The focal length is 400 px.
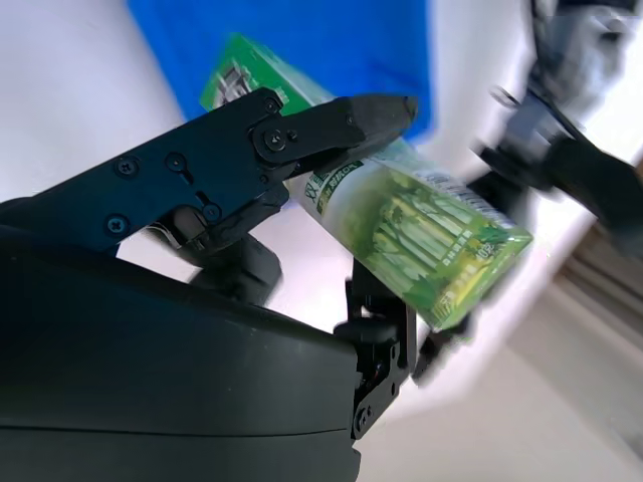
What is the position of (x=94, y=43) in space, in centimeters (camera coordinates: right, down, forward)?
(-14.0, -11.8, 23.3)

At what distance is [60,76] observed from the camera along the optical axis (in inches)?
9.24

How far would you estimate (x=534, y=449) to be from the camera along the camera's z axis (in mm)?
834

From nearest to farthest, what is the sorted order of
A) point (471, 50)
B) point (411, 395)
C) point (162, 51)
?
1. point (162, 51)
2. point (471, 50)
3. point (411, 395)

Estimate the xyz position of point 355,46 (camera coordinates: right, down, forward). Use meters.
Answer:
(0.020, -0.157, 0.315)

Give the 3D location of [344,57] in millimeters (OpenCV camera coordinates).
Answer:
(11, -149, 318)

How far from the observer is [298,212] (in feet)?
1.231

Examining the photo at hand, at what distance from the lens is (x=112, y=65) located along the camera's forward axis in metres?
0.243

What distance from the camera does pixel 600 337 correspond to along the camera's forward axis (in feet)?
3.701

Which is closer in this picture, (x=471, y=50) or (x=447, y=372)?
(x=471, y=50)

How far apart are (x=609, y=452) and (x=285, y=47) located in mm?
1072

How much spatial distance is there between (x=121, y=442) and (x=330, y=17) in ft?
1.014

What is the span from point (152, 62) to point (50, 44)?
0.177 feet

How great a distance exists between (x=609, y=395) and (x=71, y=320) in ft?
4.095

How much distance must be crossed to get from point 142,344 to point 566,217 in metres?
0.666

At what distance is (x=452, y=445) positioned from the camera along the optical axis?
31.22 inches

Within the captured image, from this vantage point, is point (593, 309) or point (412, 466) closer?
point (412, 466)

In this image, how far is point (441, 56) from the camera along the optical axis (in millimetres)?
359

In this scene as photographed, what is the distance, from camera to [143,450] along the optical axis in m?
0.057

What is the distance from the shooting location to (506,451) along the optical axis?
0.817 metres

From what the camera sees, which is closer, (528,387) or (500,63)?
(500,63)

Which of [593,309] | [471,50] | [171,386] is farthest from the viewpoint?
[593,309]

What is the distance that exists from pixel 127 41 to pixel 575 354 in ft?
3.976
